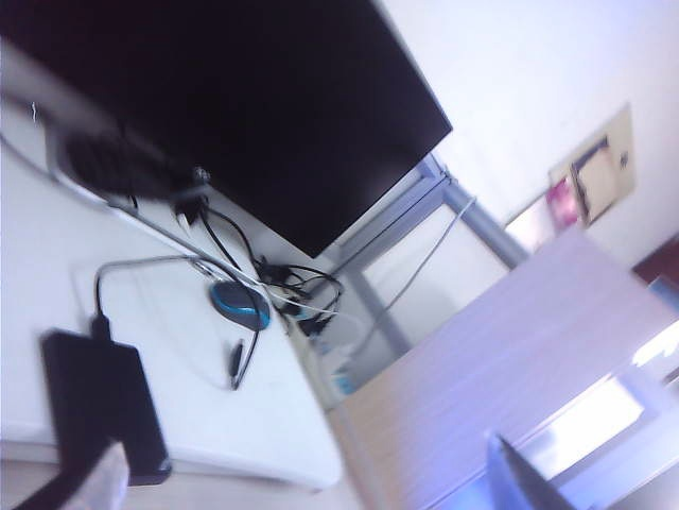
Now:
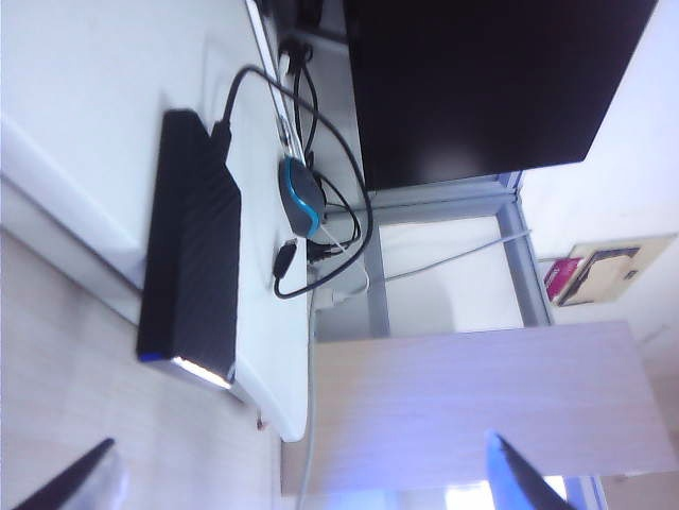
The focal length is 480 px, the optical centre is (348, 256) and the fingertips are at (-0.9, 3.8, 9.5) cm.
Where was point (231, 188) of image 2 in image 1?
[125, 352]
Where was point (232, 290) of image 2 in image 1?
[148, 413]
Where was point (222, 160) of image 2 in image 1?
[108, 340]
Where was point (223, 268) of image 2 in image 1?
[130, 403]
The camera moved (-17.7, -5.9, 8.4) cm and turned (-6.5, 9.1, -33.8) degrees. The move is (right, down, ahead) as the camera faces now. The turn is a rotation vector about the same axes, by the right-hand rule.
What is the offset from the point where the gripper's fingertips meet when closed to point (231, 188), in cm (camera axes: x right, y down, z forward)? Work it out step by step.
Same point in image 1: (125, 352)
Lens distortion: small
Without the rotation = (125, 352) rotated by (6.5, -9.1, 33.8) degrees = (26, 130)
Parallax in x = 26 - 231 = -205 px
Pixels from centre = 26 - 348 = -322 px
Depth = (focal length * move right - pixels from centre * move ahead) / parallax = (480 * (-17.7) - (-322) * 8.4) / (-205) = (-8496 - (-2704.8)) / (-205) = -5791.2 / (-205) = 28.2 cm
Right of the camera = (x - centre x) * depth / focal length = (231 - 348) * 28.2 / 480 = -6.9 cm
Down from the camera = (y - centre y) * depth / focal length = (188 - 256) * 28.2 / 480 = -4.0 cm
From the fingertips = (right, down, depth) - fingertips = (-6.9, -4.0, 28.2) - (-0.9, 3.8, 9.5) = (-6.0, -7.8, 18.7) cm
Between the fingers? no
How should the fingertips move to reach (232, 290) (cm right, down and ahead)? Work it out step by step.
Same point in image 1: (148, 413)
Lens distortion: small
Without the rotation = (148, 413) rotated by (6.5, -9.1, 33.8) degrees = (16, 200)
Parallax in x = 16 - 232 = -216 px
Pixels from centre = 16 - 348 = -332 px
Depth = (focal length * move right - pixels from centre * move ahead) / parallax = (480 * (-17.7) - (-332) * 8.4) / (-216) = (-8496 - (-2788.8)) / (-216) = -5707.2 / (-216) = 26.4 cm
Right of the camera = (x - centre x) * depth / focal length = (232 - 348) * 26.4 / 480 = -6.4 cm
Down from the camera = (y - centre y) * depth / focal length = (290 - 256) * 26.4 / 480 = 1.9 cm
From the fingertips = (right, down, depth) - fingertips = (-6.4, 1.9, 26.4) - (-0.9, 3.8, 9.5) = (-5.5, -1.9, 16.9) cm
Between the fingers? no
